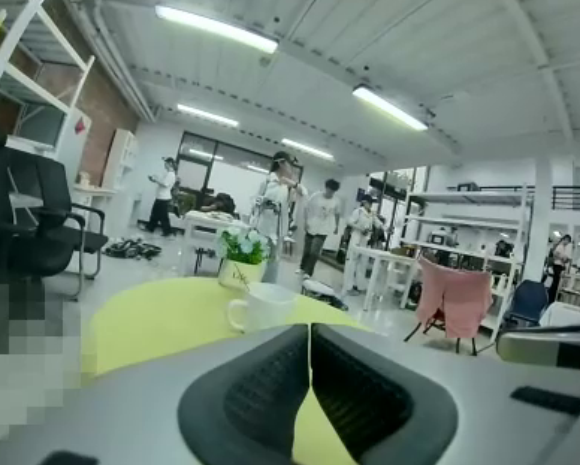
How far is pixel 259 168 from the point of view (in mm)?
5469

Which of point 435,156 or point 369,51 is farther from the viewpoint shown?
point 435,156

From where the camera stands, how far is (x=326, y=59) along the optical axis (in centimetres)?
244.3

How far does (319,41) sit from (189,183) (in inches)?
166.42

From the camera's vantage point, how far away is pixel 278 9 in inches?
70.37

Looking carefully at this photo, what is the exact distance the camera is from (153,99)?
4.498 metres

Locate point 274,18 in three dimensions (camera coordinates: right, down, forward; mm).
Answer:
(-224, -2373, 1920)

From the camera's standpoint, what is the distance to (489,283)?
4.986 ft

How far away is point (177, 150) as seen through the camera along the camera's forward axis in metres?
5.163

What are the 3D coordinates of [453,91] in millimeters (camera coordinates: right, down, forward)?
(2214, -1902, 2295)

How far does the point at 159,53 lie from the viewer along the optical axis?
2872 mm

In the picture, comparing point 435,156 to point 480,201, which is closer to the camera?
point 480,201

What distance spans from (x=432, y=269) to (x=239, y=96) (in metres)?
4.477

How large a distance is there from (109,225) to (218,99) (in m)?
3.280

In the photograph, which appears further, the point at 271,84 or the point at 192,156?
the point at 192,156

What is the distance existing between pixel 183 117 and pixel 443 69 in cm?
557.6

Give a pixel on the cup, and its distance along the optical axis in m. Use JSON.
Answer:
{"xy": [265, 307], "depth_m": 0.415}

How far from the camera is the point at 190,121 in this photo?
5032 mm
